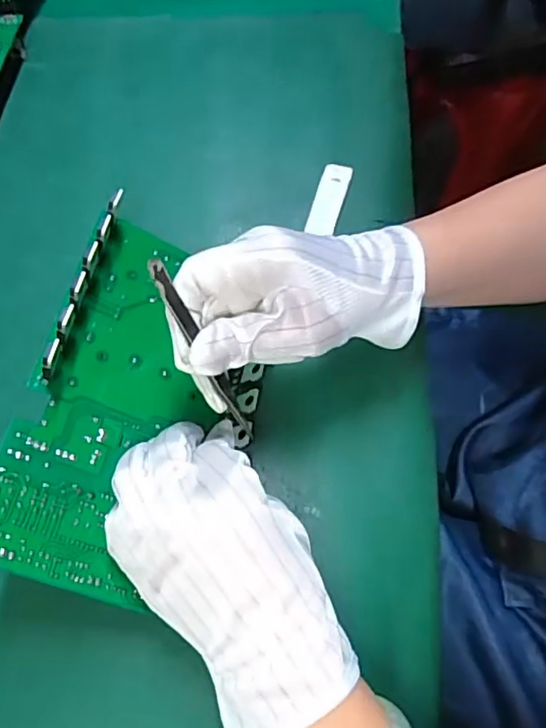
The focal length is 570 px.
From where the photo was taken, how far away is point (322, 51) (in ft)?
1.797

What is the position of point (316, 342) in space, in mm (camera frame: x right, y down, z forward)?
(18, -8, 295)

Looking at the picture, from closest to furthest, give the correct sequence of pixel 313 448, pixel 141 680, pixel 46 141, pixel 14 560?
pixel 14 560, pixel 141 680, pixel 313 448, pixel 46 141

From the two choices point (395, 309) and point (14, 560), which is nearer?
point (14, 560)

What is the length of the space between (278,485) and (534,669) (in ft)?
0.684

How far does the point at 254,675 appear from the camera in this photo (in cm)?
23.4

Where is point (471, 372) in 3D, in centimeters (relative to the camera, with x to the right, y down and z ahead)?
(15.1, 1.2, 48.2)

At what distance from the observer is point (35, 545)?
0.255 meters

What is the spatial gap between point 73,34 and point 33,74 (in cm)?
6.0

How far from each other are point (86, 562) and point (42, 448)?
0.063 meters

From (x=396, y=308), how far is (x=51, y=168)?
312mm

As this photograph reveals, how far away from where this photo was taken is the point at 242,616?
239 mm

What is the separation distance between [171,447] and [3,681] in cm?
16.6

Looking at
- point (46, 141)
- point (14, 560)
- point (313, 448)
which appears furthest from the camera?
point (46, 141)

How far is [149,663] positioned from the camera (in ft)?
0.984

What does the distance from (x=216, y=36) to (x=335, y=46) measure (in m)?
0.107

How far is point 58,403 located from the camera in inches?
11.62

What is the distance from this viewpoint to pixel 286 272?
10.97 inches

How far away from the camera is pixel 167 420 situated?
0.325 m

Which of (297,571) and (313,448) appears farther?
(313,448)

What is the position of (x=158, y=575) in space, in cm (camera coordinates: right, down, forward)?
(-5.5, 9.9, 24.9)

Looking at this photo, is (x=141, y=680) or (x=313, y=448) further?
(x=313, y=448)

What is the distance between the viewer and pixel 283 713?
22.6 centimetres
